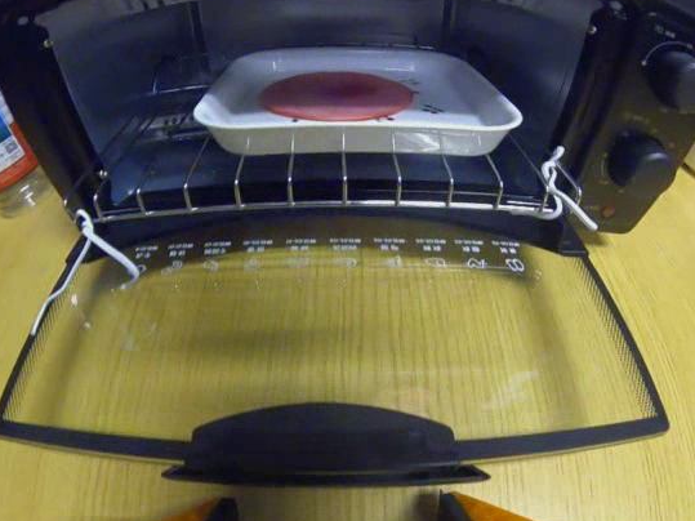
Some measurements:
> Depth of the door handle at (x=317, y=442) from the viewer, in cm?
15.7 cm.
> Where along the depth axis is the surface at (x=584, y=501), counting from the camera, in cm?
13.6 cm.
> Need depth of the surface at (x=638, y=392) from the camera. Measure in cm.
17.1 cm.
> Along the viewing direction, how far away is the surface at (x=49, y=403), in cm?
17.2 cm.
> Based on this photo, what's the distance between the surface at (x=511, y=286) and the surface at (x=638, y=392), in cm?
9.7 cm.
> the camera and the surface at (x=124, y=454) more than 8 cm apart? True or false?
True.
